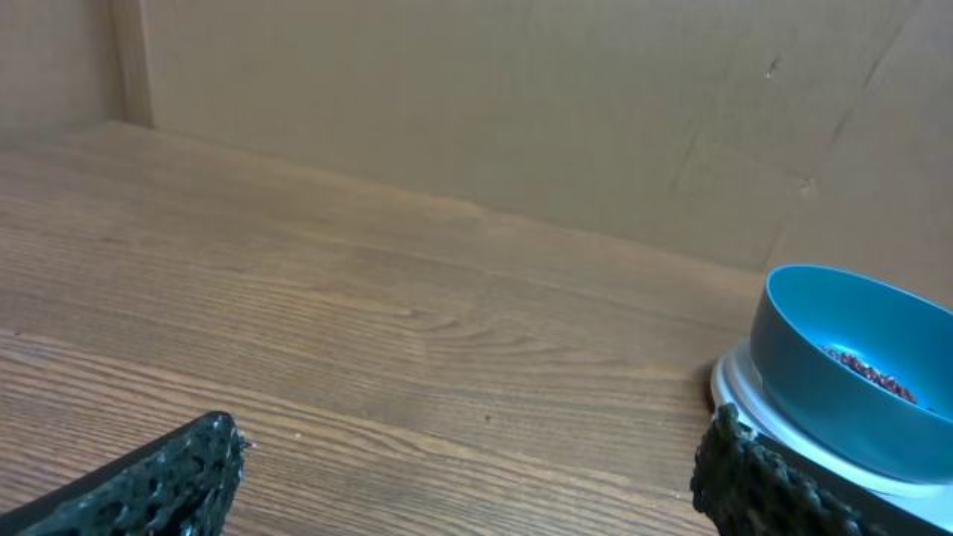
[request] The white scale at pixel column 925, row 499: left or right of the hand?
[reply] right
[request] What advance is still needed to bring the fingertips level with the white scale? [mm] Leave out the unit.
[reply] 129
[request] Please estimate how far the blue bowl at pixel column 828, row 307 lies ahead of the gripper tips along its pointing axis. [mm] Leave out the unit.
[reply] 260
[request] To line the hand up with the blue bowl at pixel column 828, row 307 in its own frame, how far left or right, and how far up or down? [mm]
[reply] 279 to the right and 123 down
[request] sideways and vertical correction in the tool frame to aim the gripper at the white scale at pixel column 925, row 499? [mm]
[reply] 270 to the right and 180 down
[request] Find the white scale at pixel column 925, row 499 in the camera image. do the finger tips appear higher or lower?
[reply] higher
